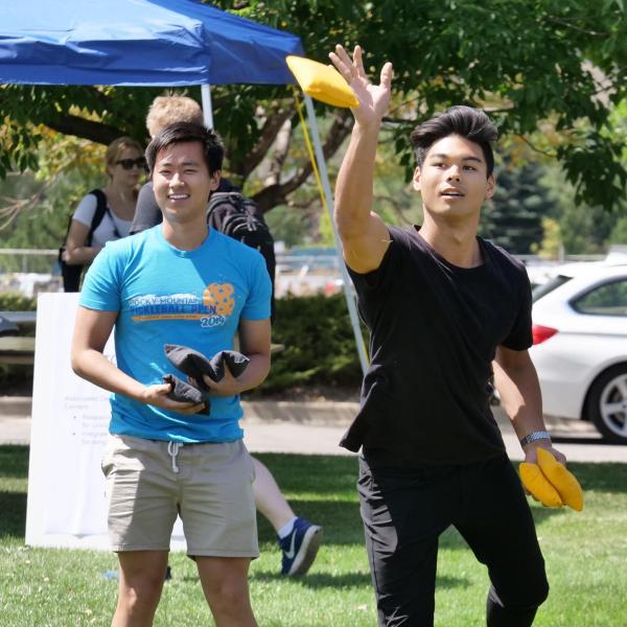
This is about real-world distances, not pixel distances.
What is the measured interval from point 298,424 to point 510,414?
19.5 m

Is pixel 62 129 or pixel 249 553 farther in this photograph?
pixel 62 129

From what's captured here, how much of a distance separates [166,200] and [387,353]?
39.4 inches

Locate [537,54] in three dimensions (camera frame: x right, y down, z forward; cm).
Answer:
(152, -175, 1936)

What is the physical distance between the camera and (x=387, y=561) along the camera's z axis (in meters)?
7.43

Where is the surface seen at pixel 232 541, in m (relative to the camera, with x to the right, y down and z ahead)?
(-0.22, 0.63, 7.93)

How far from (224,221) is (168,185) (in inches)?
123

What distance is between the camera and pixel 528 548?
781 cm

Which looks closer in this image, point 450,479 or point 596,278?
point 450,479

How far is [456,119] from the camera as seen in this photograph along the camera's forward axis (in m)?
7.55

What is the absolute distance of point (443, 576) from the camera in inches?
518

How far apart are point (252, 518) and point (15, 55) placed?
6116mm

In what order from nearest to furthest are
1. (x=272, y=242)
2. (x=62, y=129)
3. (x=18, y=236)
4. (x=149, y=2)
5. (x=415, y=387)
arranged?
1. (x=415, y=387)
2. (x=272, y=242)
3. (x=149, y=2)
4. (x=62, y=129)
5. (x=18, y=236)

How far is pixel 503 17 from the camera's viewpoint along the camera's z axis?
1870 centimetres

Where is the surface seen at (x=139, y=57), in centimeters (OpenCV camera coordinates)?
(-83, -122, 1367)

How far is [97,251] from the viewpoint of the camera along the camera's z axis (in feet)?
49.4

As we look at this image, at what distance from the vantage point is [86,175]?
1430 inches

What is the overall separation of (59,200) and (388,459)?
44259 mm

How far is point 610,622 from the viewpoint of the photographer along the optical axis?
11352 mm

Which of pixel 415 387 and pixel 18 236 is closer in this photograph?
pixel 415 387

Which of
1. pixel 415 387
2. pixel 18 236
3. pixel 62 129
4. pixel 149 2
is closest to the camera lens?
pixel 415 387

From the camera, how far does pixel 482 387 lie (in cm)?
763

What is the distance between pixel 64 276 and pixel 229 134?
21.4 feet
